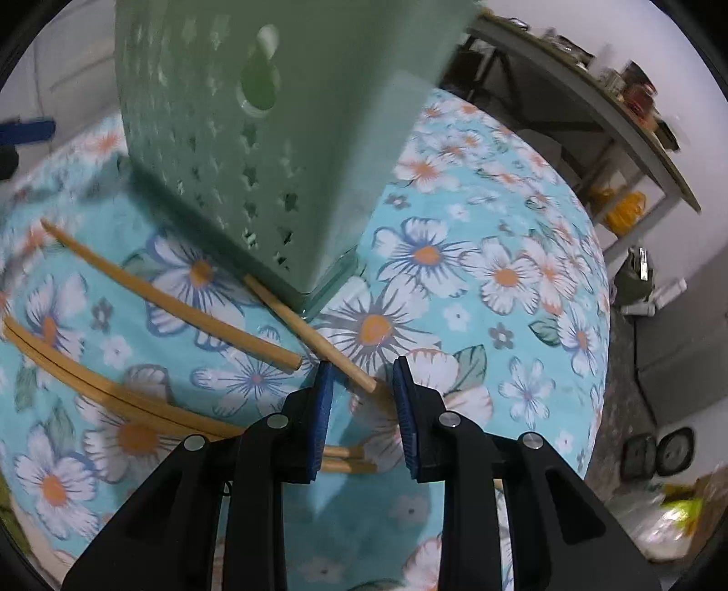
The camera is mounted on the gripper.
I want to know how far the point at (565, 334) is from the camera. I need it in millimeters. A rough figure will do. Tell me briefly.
161 mm.

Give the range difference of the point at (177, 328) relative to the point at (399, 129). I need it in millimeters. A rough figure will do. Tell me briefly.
The point at (177, 328) is farther by 32 mm.

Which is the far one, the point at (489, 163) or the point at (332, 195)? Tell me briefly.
I'd go with the point at (489, 163).

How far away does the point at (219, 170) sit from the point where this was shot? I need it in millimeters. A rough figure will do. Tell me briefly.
Somewhere near 83 mm.

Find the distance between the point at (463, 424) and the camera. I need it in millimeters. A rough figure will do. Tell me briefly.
That's 72 mm.

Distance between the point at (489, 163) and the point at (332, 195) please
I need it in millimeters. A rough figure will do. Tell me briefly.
I get 274 mm.

